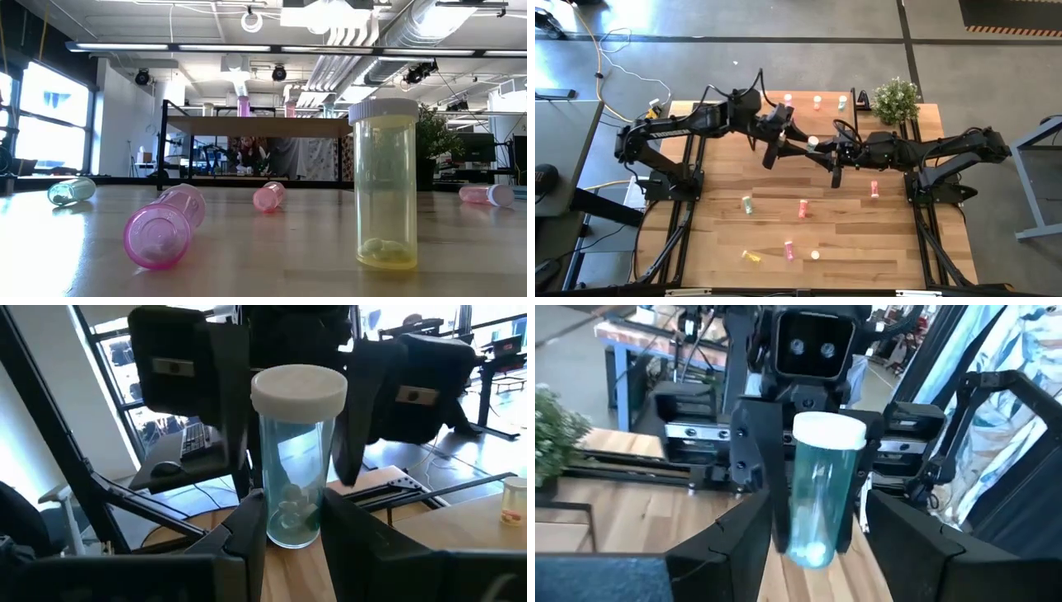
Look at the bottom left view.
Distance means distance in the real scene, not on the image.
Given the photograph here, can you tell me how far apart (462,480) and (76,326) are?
4081mm

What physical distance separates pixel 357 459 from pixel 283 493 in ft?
0.225

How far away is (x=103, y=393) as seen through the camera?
123.17 inches

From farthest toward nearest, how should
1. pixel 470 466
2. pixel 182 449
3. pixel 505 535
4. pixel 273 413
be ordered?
pixel 470 466, pixel 182 449, pixel 505 535, pixel 273 413

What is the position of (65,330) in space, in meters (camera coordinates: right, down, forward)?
(-2.208, -1.323, 2.858)

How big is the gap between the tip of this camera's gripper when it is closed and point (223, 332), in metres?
0.105

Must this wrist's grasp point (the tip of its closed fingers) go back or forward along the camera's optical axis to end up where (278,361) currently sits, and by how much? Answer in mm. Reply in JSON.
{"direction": "forward", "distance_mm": 54}

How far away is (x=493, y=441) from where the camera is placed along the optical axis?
246.6 centimetres

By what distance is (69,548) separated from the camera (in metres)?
1.374

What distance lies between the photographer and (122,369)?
10.771 feet

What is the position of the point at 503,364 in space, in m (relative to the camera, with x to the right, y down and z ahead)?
(2.029, -0.767, 2.293)

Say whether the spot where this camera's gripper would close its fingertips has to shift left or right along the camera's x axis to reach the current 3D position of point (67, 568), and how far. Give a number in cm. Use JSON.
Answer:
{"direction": "left", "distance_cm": 3.7}

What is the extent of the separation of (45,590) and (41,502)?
5.462 feet

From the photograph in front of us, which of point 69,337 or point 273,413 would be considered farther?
point 69,337

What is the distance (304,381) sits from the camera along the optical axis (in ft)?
0.251

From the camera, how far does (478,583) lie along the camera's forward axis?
0.036 m

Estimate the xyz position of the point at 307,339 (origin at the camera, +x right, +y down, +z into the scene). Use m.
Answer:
(0.023, -0.067, 0.159)

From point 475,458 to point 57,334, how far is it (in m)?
4.319

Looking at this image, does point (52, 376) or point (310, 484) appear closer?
point (310, 484)

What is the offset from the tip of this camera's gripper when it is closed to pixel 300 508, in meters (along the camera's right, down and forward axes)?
(0.000, 0.001, -0.017)

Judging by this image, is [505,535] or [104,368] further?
[104,368]

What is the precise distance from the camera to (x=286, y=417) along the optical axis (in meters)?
0.072

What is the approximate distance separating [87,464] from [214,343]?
496mm

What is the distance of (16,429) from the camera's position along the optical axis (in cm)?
259.0

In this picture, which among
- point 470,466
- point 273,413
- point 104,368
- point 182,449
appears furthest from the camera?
point 104,368

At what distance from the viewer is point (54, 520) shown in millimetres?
1319

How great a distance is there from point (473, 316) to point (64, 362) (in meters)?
4.963
